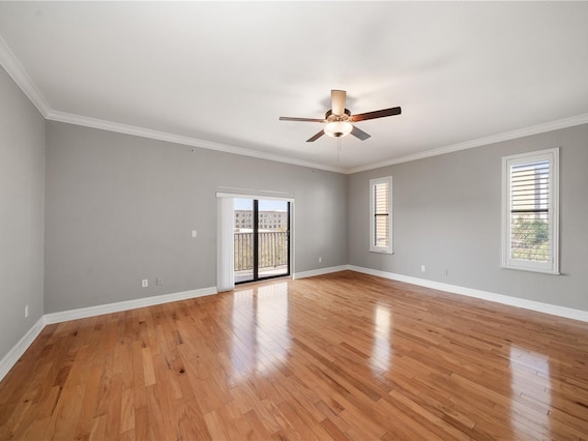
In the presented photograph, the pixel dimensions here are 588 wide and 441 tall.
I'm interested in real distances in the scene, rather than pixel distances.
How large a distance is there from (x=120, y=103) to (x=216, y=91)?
4.34ft

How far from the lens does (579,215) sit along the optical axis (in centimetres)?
316

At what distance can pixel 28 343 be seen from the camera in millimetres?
2752

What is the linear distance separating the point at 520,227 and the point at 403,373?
3350 millimetres

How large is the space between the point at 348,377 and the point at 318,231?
13.7 feet

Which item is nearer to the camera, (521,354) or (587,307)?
(521,354)

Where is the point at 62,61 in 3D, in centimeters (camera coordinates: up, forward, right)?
(148, 232, -214)

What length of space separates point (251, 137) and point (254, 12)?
2.53 m

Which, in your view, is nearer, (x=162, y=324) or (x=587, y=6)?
(x=587, y=6)

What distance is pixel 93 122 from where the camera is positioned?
11.7ft

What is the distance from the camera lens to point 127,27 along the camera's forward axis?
1879mm

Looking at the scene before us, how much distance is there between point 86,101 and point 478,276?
255 inches

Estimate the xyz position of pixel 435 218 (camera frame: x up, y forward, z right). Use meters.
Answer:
(0.03, 4.77, 2.92)

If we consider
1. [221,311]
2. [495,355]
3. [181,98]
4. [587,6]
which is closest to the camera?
[587,6]

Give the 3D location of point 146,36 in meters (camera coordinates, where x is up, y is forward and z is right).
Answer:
(1.47, 1.96, -1.17)

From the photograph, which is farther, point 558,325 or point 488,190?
point 488,190

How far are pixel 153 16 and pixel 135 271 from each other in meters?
3.41

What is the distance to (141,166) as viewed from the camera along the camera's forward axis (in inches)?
154

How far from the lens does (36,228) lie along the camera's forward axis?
10.1 ft

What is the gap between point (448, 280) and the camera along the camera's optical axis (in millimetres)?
4542

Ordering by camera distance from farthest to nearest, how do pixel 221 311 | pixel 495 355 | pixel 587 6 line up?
pixel 221 311 > pixel 495 355 > pixel 587 6

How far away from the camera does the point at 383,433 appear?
1519mm

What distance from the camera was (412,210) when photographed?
515 centimetres
